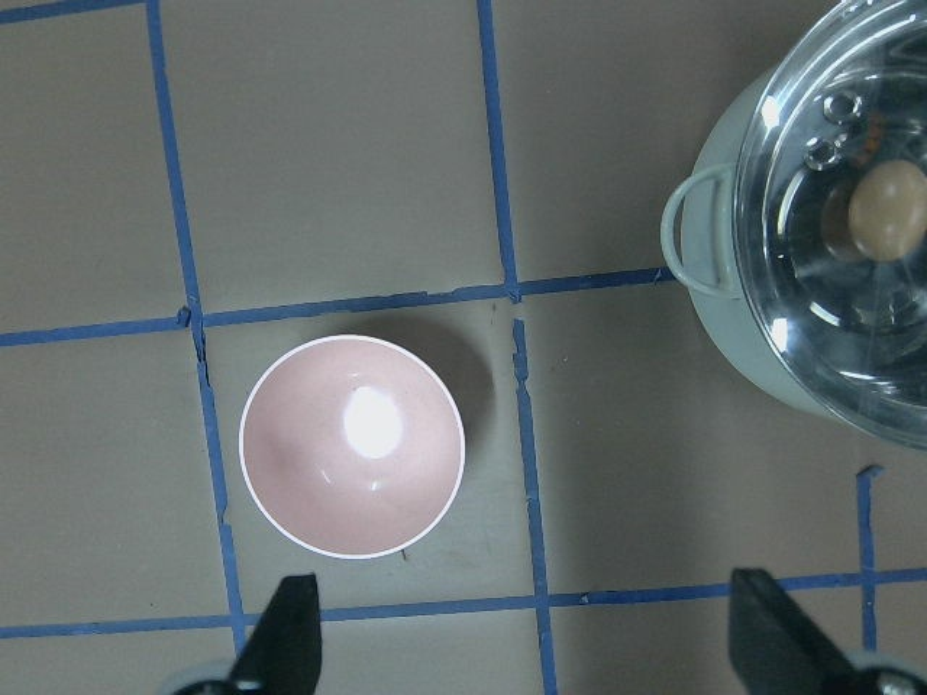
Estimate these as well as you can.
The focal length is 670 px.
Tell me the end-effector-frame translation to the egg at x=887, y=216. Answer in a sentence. In the end effector's own frame, reaching the egg at x=887, y=216 takes a move of 9.2 inches right, 4.4 inches up and 9.5 inches forward.
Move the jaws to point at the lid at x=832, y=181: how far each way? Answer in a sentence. To line the gripper up with the lid at x=832, y=181, it should move 8.4 inches right and 5.3 inches up.
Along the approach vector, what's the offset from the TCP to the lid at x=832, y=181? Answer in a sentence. Depth-wise, along the approach, the lid at x=832, y=181 lies in front of the fingers by 10.5 inches.
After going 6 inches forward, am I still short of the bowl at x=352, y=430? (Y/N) Y
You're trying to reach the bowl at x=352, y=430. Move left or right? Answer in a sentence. In the photo, the bowl at x=352, y=430 is found to the left of the gripper.
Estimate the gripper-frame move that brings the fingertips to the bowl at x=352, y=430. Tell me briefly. Move 3.9 inches left, 1.5 inches down and 13.3 inches forward.
